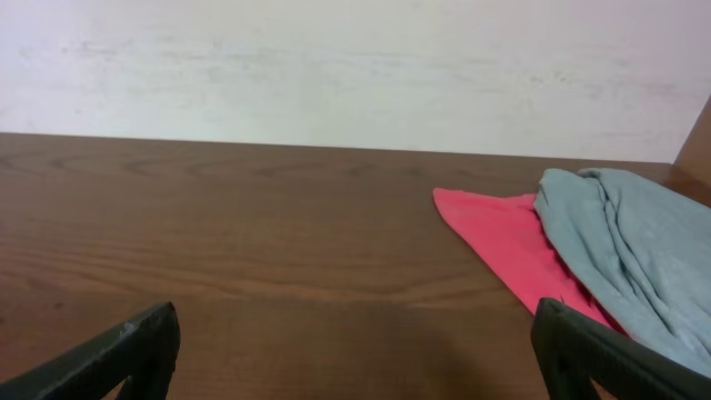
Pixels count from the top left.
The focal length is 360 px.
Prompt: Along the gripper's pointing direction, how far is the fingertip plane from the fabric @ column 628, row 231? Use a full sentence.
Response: The fabric @ column 628, row 231 lies ahead of the gripper tips, along the gripper axis, by 265 mm.

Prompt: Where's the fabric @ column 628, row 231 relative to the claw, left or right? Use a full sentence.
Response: With respect to the fingers, the fabric @ column 628, row 231 is located on the right.

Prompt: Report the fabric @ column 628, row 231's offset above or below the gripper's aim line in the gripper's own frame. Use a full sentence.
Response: In the end effector's frame, the vertical correction needed to align with the fabric @ column 628, row 231 is 121 mm down.

